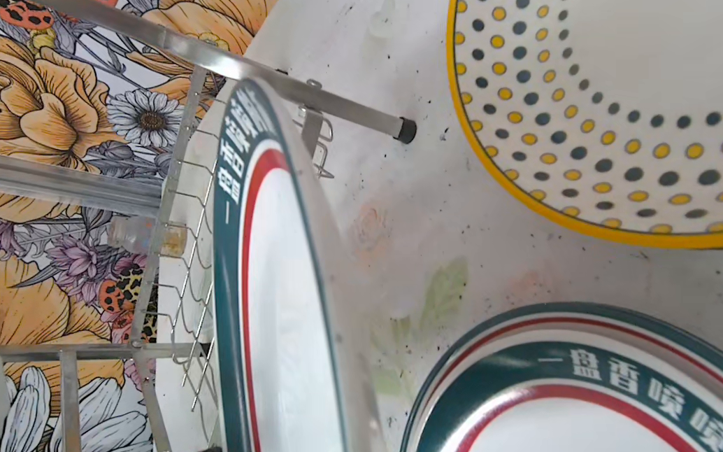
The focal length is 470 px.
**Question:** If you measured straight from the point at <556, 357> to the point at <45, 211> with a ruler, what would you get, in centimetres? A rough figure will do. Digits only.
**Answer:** 81

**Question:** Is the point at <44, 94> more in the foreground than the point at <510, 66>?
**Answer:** no

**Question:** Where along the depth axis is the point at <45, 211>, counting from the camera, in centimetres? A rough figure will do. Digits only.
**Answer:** 76

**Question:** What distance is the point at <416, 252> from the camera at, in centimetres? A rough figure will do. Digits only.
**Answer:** 32

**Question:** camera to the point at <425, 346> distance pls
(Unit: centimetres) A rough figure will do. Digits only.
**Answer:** 30

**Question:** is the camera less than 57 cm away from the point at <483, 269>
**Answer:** yes

